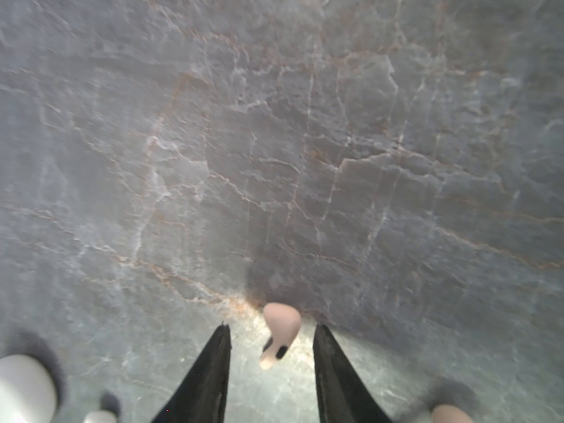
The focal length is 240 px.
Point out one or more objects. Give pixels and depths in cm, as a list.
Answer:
- table (295, 146): 9.8 cm
- pink earbud (282, 318): 10.5 cm

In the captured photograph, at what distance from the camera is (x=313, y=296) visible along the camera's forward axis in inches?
4.16

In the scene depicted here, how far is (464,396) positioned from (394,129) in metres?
0.10

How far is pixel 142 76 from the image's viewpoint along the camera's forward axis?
0.11 m

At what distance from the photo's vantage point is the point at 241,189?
0.346 feet

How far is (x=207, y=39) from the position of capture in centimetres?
9.9

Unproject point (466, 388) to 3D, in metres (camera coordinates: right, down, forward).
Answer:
(0.072, 0.065, 0.099)

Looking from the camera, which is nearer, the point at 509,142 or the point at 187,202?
the point at 509,142

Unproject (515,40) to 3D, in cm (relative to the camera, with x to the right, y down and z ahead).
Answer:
(7.7, -5.3, 8.0)

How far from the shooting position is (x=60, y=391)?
0.483 feet

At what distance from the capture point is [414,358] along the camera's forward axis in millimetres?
101

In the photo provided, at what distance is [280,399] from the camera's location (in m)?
0.12

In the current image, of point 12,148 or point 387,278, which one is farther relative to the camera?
point 12,148

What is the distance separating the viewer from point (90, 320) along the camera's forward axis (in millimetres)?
134

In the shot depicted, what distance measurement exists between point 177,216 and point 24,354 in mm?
149

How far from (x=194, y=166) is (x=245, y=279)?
54 mm

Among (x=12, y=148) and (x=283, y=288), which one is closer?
(x=283, y=288)

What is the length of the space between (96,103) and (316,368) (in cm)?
14.7
